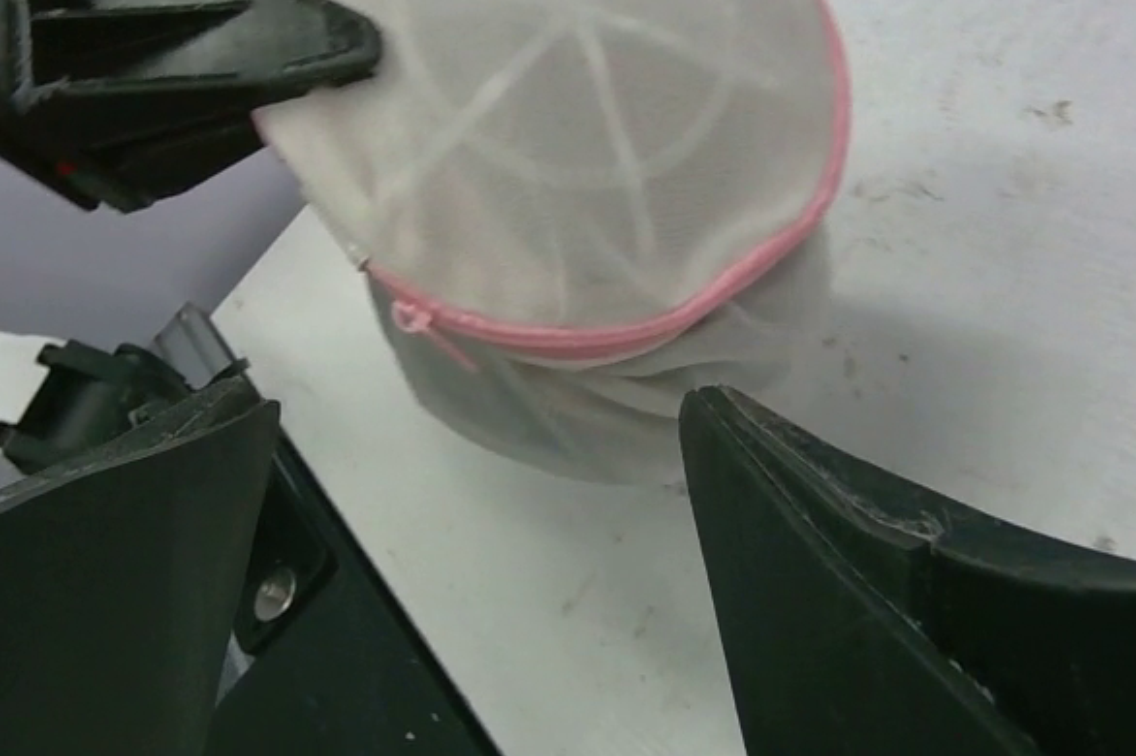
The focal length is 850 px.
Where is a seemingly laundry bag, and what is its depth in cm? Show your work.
Location: (567, 181)
Edges: (265, 140), (832, 197)
Apparent size = sqrt((832 - 265)^2 + (197 - 140)^2) = 570 px
Physical size ≈ 14.6 cm
Distance = focal length * physical size / apparent size = 850 * 14.6 / 570 = 21.8 cm
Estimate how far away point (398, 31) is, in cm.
20.1
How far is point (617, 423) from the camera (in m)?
0.240
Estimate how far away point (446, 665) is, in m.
0.378
